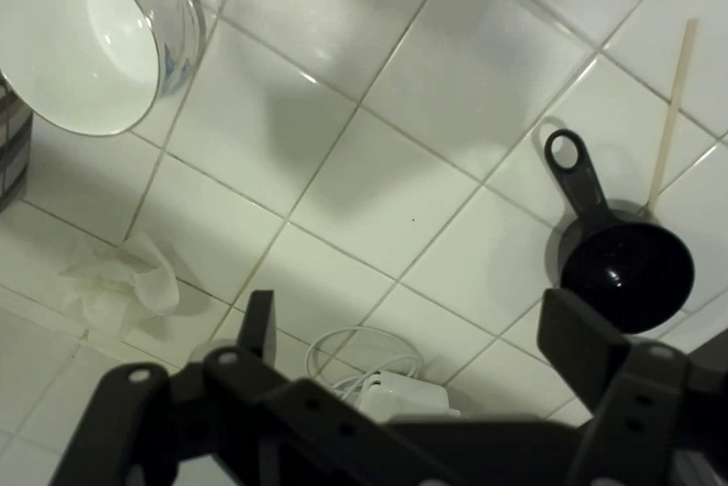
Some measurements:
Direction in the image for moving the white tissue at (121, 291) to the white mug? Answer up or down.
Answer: up
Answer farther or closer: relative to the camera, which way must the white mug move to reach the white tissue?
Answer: farther
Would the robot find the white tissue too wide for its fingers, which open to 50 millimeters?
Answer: yes
